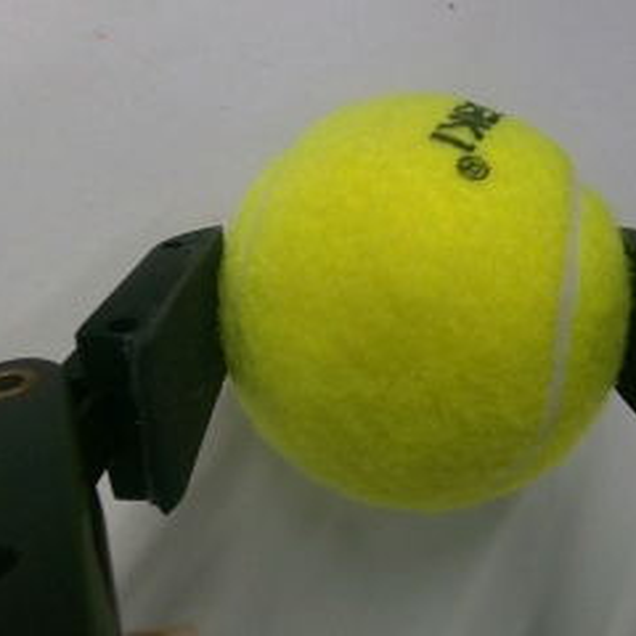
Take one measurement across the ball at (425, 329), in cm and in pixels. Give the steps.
Real span ≈ 5.4 cm
Endpoints: (425, 94), (425, 510)
Span in the image = 510 − 94 = 416 px
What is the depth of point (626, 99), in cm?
18.5
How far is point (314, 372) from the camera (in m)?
0.07
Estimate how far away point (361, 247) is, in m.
0.06
